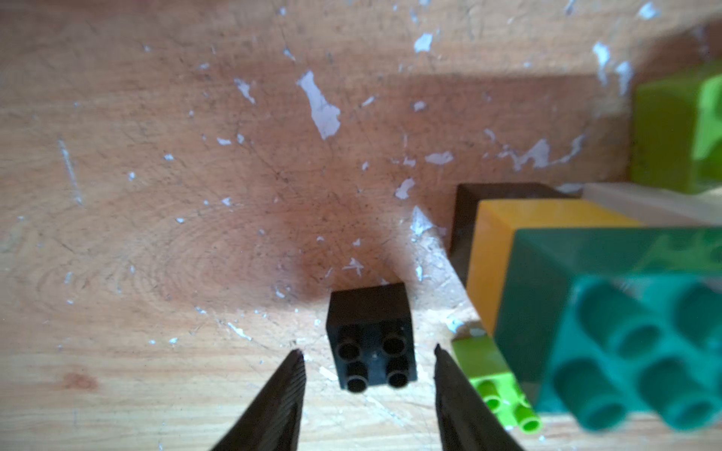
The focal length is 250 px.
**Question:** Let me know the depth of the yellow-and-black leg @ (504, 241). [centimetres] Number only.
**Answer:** 6.3

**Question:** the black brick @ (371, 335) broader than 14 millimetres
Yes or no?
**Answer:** yes

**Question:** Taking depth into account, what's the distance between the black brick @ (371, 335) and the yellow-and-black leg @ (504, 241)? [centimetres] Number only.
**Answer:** 5.6

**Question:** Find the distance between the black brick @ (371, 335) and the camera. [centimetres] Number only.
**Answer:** 9.2

